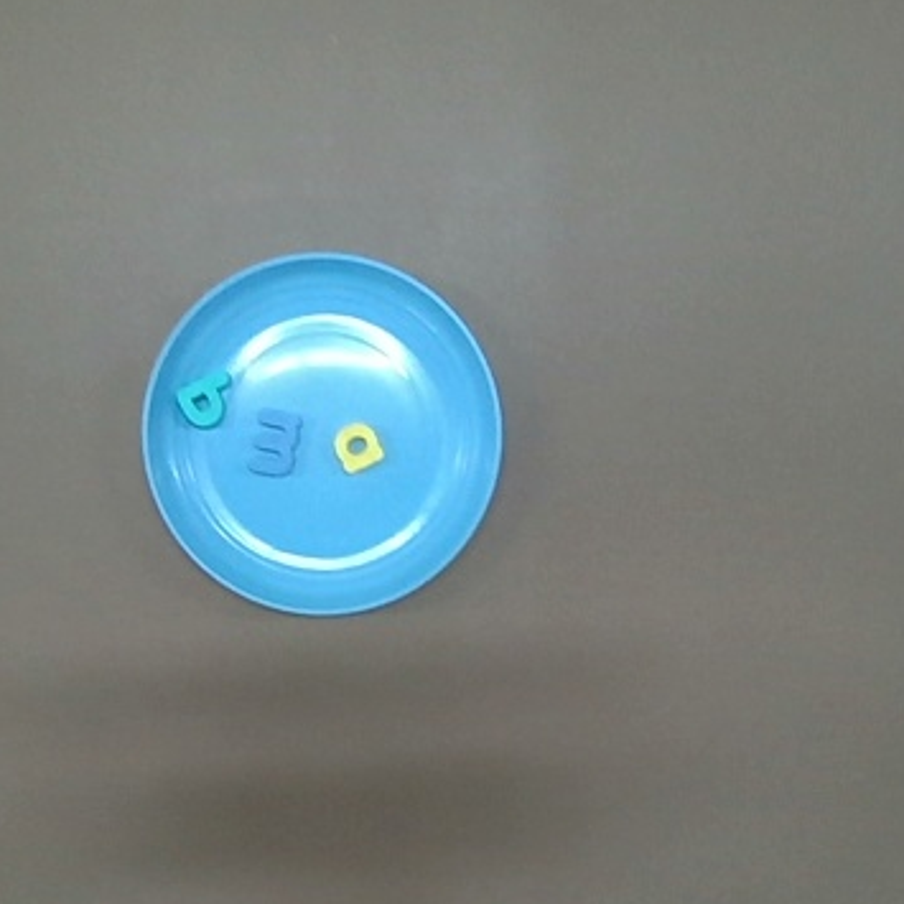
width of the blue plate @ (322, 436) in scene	0.199 m
